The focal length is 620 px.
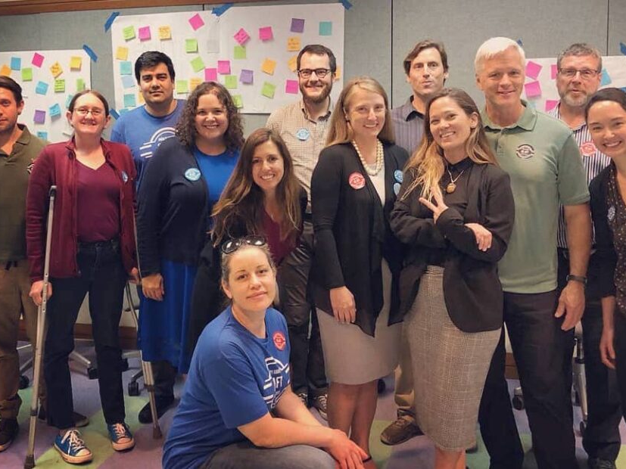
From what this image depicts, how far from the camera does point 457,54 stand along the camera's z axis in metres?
3.32

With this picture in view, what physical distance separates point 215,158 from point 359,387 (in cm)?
107

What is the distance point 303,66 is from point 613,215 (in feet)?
4.86

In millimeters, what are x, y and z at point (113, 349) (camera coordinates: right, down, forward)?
(-850, 493, 2678)

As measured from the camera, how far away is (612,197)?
192 cm

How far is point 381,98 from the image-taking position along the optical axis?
207 cm

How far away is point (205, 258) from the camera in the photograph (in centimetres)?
233

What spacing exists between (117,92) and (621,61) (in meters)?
2.88

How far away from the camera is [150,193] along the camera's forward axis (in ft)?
8.16

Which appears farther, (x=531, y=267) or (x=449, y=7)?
(x=449, y=7)

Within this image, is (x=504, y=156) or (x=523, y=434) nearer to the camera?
(x=504, y=156)

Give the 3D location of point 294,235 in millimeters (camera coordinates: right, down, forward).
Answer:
(-67, 4, 2294)

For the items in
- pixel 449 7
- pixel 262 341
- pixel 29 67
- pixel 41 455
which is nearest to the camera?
pixel 262 341

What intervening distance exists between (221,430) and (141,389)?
1.82 meters

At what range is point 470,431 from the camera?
6.50ft

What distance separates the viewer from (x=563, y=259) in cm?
223

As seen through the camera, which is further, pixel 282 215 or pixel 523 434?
pixel 523 434

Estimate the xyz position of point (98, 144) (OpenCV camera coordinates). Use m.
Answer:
(-0.89, -0.37, 2.62)

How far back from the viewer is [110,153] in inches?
102

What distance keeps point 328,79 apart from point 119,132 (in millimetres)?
1025

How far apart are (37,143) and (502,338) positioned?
6.95 feet

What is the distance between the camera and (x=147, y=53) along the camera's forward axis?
2869 mm

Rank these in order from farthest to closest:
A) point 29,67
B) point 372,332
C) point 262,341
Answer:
point 29,67
point 372,332
point 262,341
